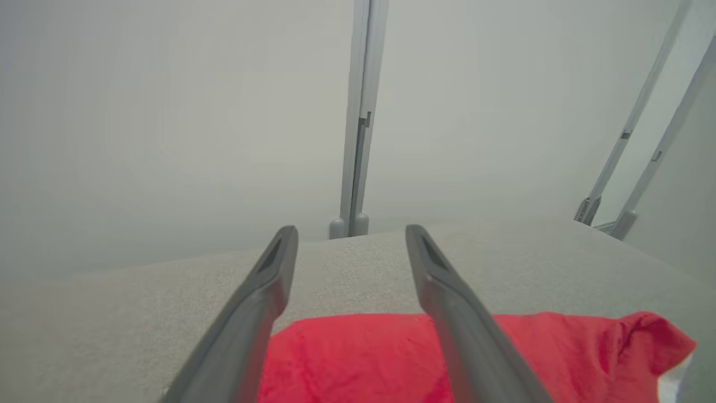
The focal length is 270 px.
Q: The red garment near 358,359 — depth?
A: around 18 cm
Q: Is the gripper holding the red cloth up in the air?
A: No, the cloth is lying on the surface below.
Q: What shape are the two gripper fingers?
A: They are long and narrow with rounded tips.
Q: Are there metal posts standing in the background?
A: Yes, there are.
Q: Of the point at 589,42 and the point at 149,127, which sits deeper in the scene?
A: the point at 589,42
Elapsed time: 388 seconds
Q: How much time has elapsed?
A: 388 seconds
